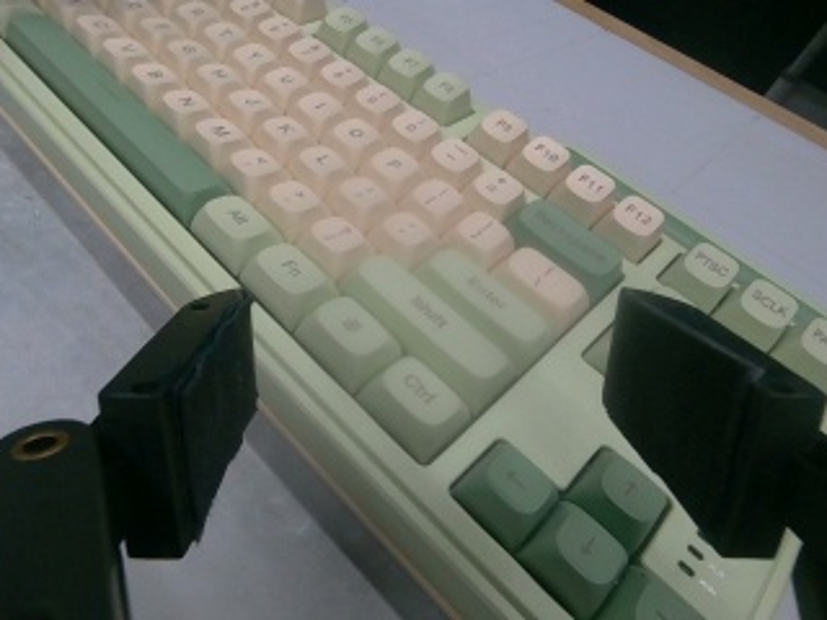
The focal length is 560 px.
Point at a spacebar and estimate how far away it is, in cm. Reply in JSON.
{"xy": [177, 174], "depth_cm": 16.4}
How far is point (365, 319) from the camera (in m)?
0.142
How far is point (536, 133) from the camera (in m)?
0.284
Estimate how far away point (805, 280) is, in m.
0.250
